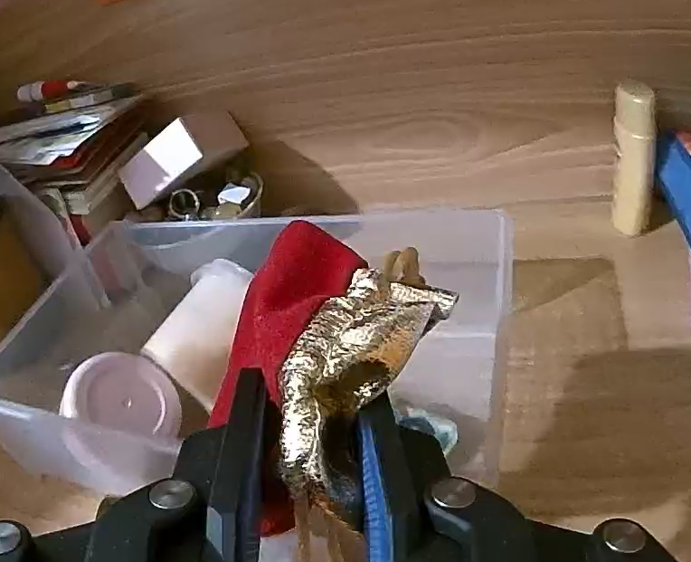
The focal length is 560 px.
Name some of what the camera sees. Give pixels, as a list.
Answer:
- clear plastic container [480, 264]

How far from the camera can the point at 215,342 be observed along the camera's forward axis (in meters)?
0.276

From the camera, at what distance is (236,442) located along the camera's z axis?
0.286 feet

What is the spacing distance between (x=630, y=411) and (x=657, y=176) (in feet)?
0.548

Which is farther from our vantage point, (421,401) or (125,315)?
(125,315)

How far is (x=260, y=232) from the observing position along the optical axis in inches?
12.65

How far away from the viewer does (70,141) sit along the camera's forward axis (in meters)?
0.337

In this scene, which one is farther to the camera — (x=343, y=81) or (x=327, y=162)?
(x=327, y=162)

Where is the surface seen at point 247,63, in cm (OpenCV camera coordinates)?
(-7.1, -16.0, 38.6)

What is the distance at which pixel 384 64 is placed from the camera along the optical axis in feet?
1.209

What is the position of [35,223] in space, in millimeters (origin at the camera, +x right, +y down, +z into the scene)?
(-229, -40, 368)

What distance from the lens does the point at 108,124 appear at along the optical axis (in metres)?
0.373

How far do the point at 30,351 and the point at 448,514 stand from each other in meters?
0.280

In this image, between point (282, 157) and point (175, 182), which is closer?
point (175, 182)

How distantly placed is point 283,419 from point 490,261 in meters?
0.219

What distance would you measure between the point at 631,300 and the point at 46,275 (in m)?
0.422

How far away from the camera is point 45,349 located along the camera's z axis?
28.9cm

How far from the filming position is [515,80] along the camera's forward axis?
356 millimetres
